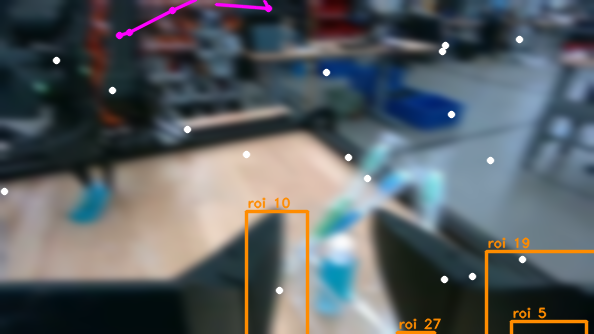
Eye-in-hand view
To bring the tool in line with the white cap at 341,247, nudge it right.
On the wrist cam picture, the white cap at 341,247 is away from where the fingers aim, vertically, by 10.4cm down.
